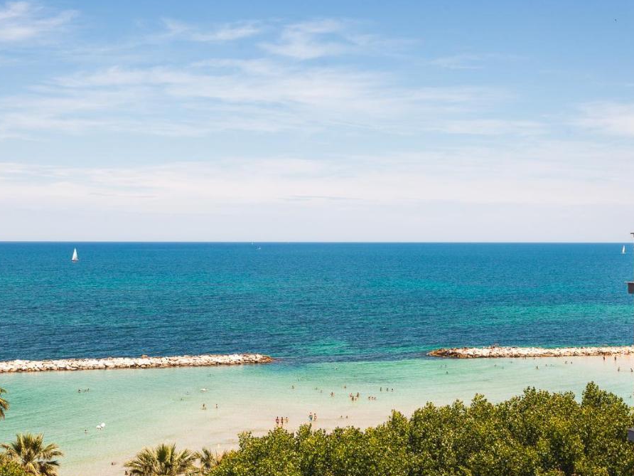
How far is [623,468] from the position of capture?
72.9 feet

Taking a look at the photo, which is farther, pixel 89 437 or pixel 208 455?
pixel 89 437

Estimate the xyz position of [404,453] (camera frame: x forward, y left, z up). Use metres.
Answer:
(24.46, -3.14, -7.73)

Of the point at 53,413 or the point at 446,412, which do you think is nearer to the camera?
the point at 446,412

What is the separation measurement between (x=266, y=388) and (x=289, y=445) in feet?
155

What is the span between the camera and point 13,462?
26474mm

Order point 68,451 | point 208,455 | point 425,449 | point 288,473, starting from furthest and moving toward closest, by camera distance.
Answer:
point 68,451 → point 208,455 → point 425,449 → point 288,473

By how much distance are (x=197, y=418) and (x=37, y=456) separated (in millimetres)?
27611

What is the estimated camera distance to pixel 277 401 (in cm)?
6571

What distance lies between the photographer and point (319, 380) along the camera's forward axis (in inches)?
2969

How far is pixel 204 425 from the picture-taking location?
2259 inches

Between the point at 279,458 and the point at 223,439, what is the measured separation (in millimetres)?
32120

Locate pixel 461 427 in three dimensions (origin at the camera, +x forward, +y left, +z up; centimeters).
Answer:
(2686, -564, -744)

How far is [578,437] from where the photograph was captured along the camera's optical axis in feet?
76.8

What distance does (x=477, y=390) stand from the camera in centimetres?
7173

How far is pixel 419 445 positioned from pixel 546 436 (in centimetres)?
478

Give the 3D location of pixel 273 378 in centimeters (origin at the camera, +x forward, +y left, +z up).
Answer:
(7605, 494, -1581)

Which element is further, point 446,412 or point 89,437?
point 89,437

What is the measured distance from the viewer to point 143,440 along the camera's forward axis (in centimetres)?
5264

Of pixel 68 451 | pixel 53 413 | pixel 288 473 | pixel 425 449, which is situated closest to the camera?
pixel 288 473

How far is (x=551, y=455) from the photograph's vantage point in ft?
76.1

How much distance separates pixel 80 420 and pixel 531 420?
142 ft

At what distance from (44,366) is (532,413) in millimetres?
64001
